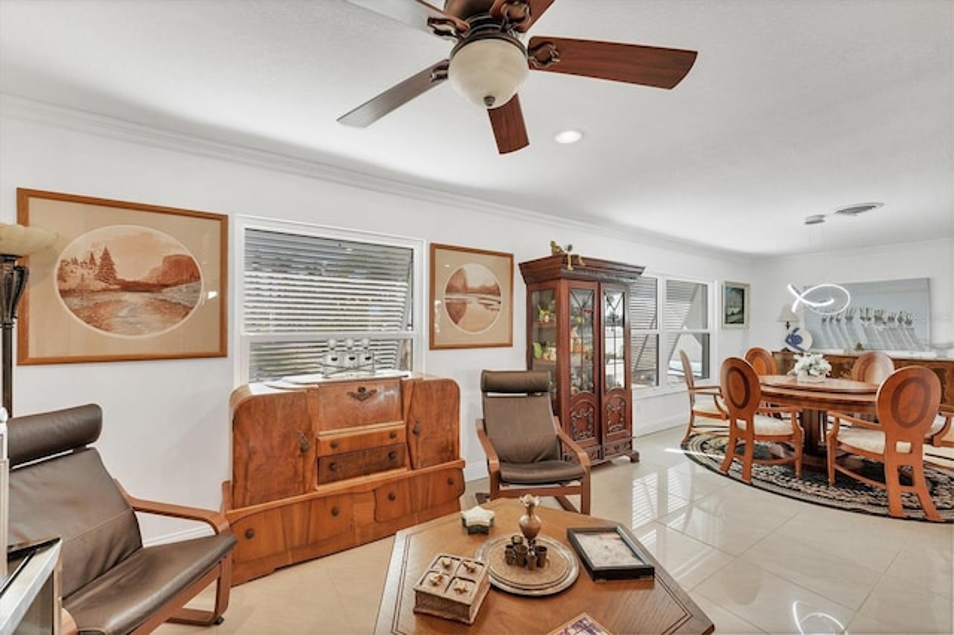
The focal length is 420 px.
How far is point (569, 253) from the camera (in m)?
3.826
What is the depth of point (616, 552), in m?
1.626
